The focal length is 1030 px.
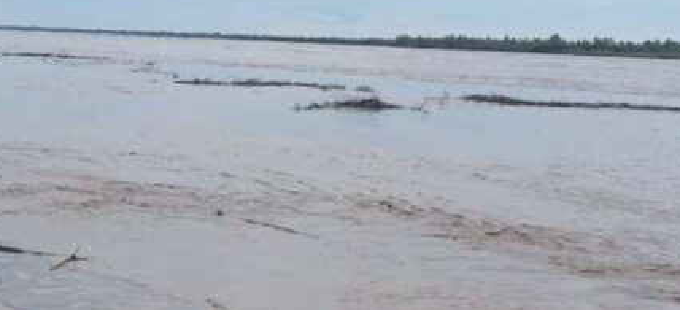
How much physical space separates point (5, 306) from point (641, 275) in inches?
195

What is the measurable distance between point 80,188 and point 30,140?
4.98 metres

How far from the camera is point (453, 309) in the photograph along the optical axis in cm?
700

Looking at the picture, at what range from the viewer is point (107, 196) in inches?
433

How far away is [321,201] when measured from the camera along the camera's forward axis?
38.0 feet

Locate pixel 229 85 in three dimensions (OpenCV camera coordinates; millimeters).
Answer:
(-3829, -2397, 35712)

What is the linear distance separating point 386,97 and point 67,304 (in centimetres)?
2630

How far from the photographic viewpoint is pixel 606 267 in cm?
859

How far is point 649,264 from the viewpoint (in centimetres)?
879

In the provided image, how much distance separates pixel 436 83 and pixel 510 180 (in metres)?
28.9

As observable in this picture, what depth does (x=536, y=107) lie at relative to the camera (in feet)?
98.2

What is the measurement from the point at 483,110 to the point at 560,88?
1480cm

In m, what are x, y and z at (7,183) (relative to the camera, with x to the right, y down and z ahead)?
(-3.74, 0.32, 11.46)

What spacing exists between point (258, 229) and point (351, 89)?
26332mm

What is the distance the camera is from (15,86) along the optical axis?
29.4 metres

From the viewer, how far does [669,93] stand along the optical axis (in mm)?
40017

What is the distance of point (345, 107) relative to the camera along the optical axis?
26364mm

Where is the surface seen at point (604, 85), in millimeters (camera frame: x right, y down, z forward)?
(11452, -2997, 45719)
